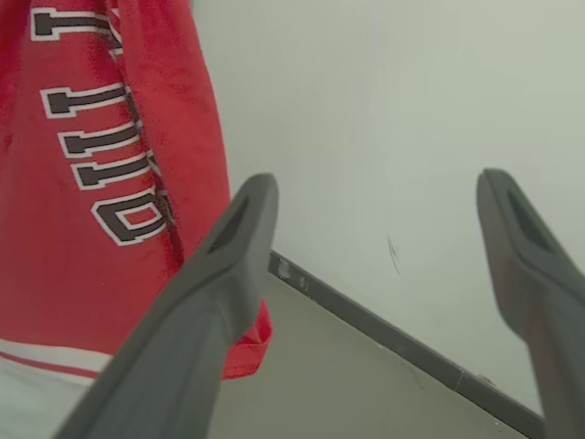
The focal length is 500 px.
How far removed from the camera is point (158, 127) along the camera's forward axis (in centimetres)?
23.8

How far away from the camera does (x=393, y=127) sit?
73.0 cm

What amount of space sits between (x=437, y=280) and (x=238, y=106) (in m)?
0.472

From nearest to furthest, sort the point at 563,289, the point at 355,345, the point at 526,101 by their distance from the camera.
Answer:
1. the point at 563,289
2. the point at 526,101
3. the point at 355,345

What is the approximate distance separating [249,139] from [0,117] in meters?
0.702

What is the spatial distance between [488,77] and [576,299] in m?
0.607

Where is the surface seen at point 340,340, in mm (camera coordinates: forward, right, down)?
(892, 87, 214)

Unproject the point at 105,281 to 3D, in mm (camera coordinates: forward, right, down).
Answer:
(266, -93, 31)

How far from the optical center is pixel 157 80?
0.769ft

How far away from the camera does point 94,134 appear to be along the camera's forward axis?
0.241 metres

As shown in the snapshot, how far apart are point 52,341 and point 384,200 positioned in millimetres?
577

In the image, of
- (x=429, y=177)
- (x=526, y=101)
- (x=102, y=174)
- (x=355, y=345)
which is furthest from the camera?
(x=355, y=345)

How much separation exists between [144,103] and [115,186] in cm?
4.3

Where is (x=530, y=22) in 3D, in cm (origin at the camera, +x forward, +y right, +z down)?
(55.7, 27.8, -23.1)

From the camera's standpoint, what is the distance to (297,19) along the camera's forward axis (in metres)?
0.781

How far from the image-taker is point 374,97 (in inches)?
28.96

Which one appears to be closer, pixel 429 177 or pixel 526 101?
pixel 526 101

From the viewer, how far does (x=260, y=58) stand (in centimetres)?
85.8

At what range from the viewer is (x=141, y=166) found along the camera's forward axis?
0.826 feet

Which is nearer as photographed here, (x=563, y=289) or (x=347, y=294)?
(x=563, y=289)

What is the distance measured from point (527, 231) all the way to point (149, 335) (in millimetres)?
67

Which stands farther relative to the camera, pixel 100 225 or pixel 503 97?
pixel 503 97

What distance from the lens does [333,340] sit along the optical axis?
891 mm
